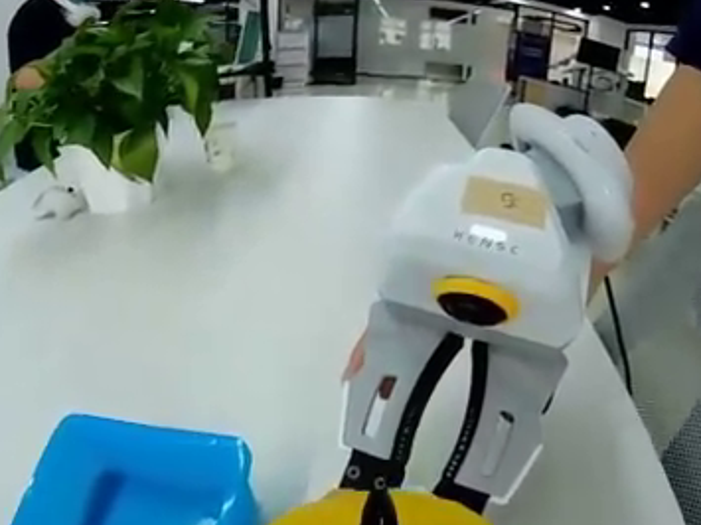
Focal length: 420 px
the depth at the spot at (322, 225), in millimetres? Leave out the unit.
532
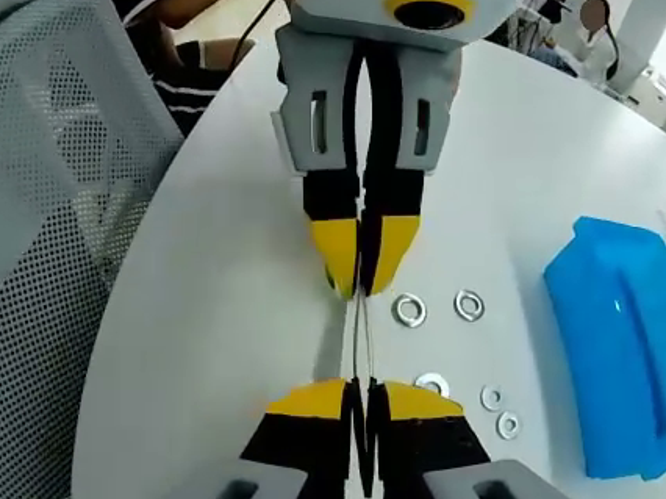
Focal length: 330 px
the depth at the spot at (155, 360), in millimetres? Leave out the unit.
143
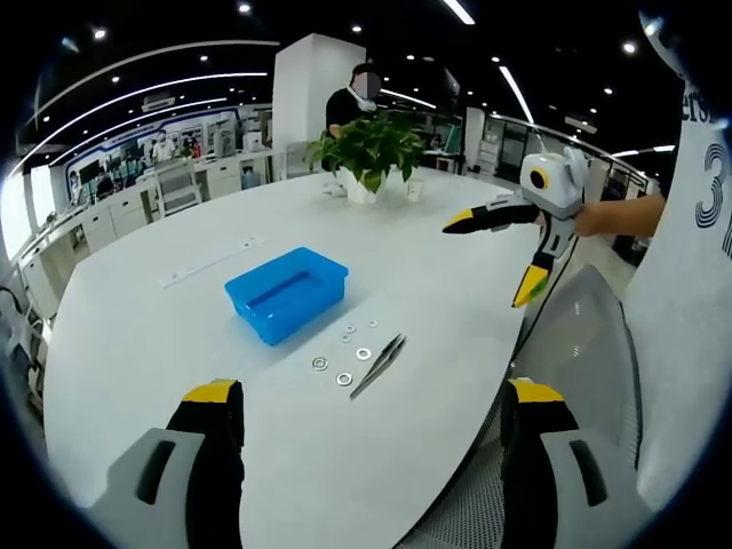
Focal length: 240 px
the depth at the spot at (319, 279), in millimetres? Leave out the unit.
433
